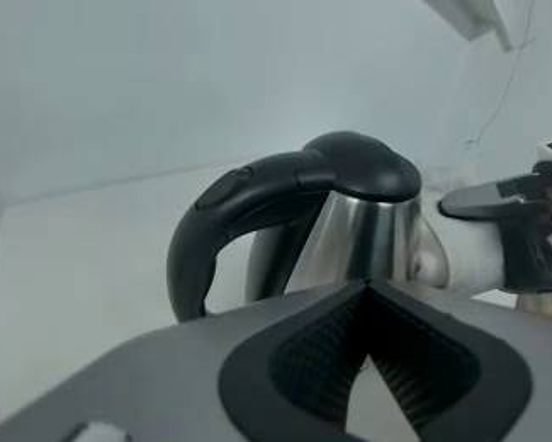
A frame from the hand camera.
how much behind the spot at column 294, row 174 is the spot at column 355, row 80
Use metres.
about 0.486 m
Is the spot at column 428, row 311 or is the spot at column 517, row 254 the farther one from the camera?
the spot at column 517, row 254
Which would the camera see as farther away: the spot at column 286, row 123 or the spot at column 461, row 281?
the spot at column 286, row 123
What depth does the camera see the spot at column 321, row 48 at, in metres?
about 0.507 m
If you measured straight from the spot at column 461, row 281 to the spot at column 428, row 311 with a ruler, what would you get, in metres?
about 0.144 m
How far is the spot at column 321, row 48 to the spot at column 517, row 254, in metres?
about 0.571 m
